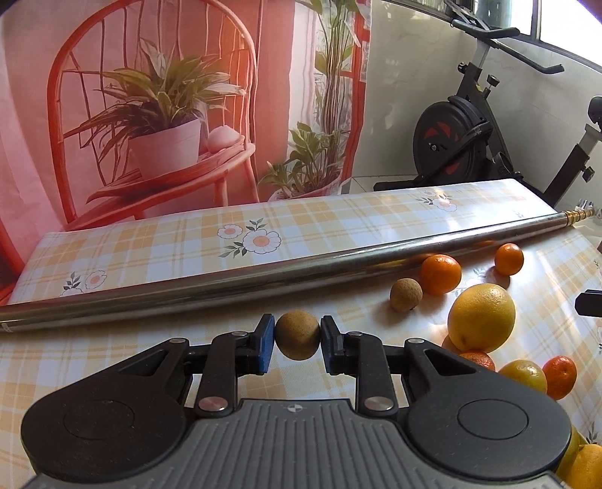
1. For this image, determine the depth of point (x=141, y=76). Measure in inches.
12.7 in.
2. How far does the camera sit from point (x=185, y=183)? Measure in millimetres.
492 mm.
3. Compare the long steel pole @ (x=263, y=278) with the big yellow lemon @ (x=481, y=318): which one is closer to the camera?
The big yellow lemon.
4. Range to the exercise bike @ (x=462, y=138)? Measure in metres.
0.951 m.
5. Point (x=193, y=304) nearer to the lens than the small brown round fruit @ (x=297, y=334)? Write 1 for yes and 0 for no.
0
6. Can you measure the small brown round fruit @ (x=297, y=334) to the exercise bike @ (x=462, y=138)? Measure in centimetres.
119.5 cm.
